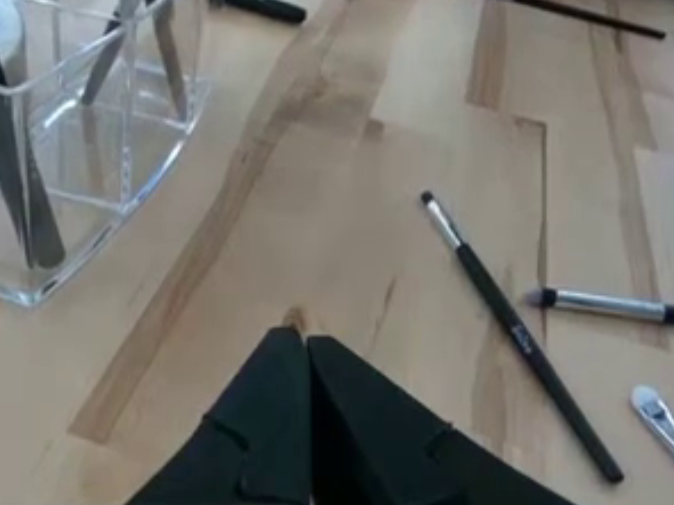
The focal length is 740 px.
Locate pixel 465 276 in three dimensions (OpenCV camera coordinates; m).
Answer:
(0.047, 0.009, 0.285)

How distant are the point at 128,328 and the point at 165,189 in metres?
0.078

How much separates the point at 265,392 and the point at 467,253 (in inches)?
8.52

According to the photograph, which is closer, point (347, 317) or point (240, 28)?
point (347, 317)

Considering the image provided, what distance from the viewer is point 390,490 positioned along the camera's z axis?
6.6 centimetres

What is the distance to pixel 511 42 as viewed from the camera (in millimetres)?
480

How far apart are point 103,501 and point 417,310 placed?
0.417ft

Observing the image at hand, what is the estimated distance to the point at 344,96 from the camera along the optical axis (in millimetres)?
382

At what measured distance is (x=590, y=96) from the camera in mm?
438

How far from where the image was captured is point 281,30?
43.4 cm

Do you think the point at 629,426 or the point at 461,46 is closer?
the point at 629,426

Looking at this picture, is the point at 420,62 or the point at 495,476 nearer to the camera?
the point at 495,476

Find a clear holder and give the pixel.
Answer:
[46,92]

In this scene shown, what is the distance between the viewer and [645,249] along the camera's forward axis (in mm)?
325

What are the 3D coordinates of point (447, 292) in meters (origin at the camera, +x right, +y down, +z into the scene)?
(0.039, 0.014, 0.276)

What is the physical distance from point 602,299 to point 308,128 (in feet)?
0.490

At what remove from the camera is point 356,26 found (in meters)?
0.458

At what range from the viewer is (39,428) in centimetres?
19.7
